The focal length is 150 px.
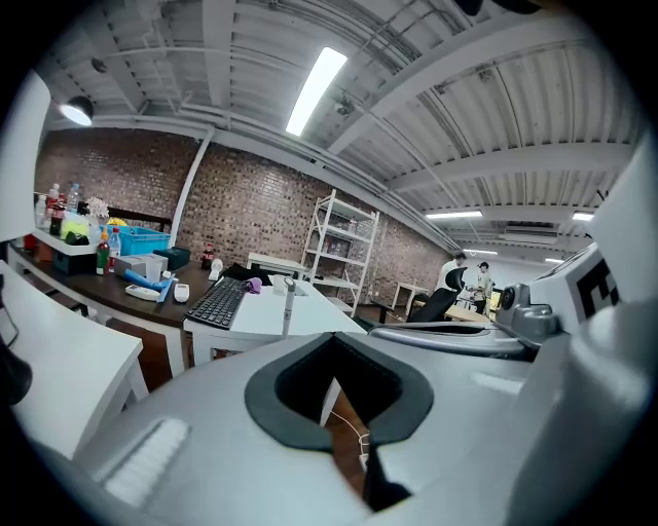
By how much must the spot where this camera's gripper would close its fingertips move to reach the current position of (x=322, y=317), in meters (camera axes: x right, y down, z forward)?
(-0.039, 0.183, 0.507)

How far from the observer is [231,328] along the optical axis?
0.364 metres

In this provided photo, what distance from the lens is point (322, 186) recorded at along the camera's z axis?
9.076ft

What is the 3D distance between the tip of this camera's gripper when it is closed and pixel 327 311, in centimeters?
62.4

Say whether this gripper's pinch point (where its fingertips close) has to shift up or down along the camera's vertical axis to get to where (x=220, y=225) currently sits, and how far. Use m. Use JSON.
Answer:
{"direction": "up", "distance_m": 0.585}

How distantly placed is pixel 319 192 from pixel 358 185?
92.0 centimetres

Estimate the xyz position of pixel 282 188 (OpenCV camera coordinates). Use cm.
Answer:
(-79.9, -122.1, 241.3)

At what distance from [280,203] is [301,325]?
236.9cm

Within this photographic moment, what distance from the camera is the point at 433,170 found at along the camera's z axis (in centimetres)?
212.9

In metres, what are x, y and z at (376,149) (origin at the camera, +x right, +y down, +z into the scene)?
(0.798, -1.892, 2.239)

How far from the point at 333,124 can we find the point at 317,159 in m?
0.617

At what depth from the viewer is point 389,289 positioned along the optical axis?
3.947 metres

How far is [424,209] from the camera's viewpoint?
3928 millimetres

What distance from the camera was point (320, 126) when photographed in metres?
1.981

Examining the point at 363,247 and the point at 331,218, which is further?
the point at 363,247

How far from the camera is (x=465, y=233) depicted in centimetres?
413.3

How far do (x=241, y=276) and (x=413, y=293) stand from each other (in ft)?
13.534

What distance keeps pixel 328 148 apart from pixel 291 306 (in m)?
2.545

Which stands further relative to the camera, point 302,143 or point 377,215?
point 377,215

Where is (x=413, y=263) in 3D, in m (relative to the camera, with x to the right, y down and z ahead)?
(2.556, 0.083, 4.376)

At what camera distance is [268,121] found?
187.7 cm

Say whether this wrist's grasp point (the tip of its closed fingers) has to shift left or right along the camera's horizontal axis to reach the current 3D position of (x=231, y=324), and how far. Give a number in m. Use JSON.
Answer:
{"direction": "left", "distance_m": 0.283}

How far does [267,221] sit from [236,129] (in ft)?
5.352

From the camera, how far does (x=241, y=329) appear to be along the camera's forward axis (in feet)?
1.230

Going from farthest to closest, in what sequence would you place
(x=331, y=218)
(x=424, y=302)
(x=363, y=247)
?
1. (x=363, y=247)
2. (x=331, y=218)
3. (x=424, y=302)

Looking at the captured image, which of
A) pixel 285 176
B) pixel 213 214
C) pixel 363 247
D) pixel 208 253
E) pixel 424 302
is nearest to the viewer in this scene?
pixel 208 253

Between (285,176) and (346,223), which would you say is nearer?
(285,176)
